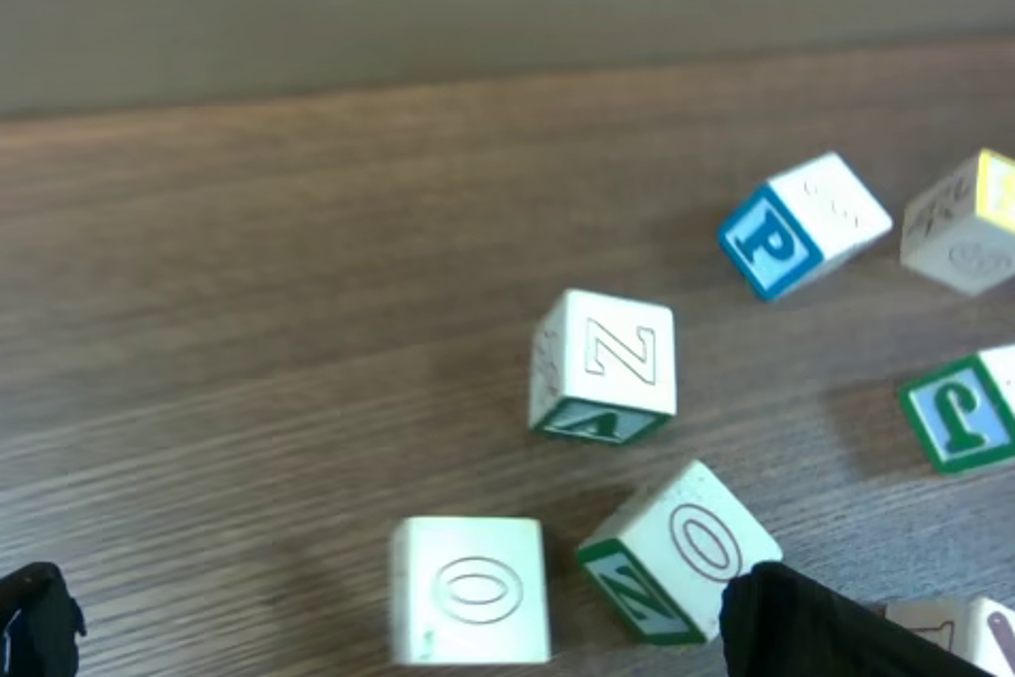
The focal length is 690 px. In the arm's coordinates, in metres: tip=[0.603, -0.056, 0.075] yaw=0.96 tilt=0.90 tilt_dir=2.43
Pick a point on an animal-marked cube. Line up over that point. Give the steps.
Animal-marked cube: pixel (807, 222)
Spot straight below the gripper: (362, 634)
Error right in the image ≈ 0.125 m
Error up in the image ≈ 0.112 m
Image right, in the arm's axes = (cos(yaw), sin(yaw)) = (cos(0.96), sin(0.96)) = (0.574, 0.819)
Image up, in the arm's axes = (-sin(yaw), cos(yaw)) = (-0.819, 0.574)
Move = error right × image right + error up × image up = 0.125 × (0.574, 0.819) + 0.112 × (-0.819, 0.574) = (-0.020, 0.167) m
Goal = tip + move = (0.603, -0.056) + (-0.020, 0.167) = (0.583, 0.111) m
Length of the move = √((-0.020)² + 0.167²) = 0.168 m
Lined up before the move (within 0.02 m)? 0.168 ≥ 0.02, so no
